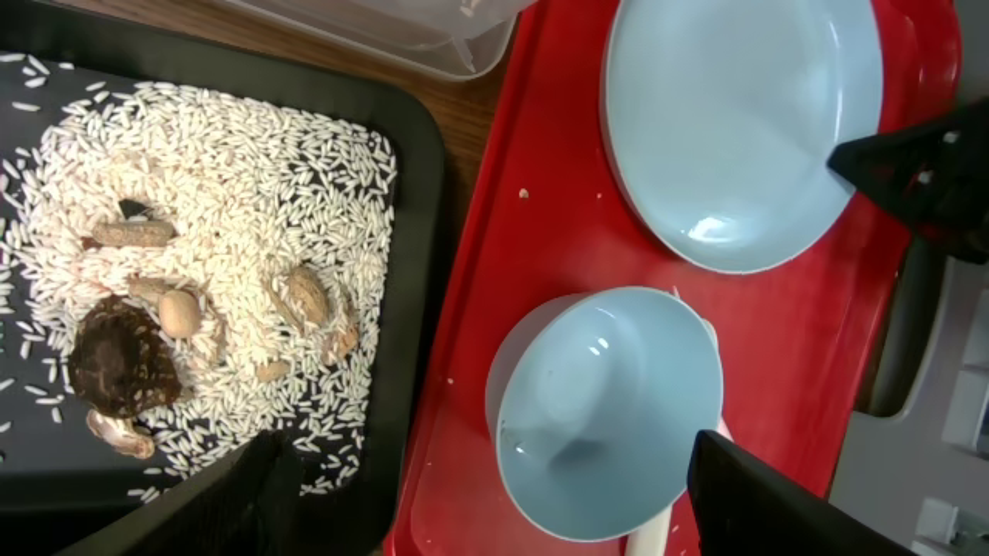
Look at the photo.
Operator: lateral offset of the black tray at pixel [410, 218] from the gripper fingers?
Robot: 1.3 inches to the left
Operator: Please estimate how far the black tray at pixel [410, 218] lies ahead of the gripper tips along its pointing axis.
Robot: 4.9 inches
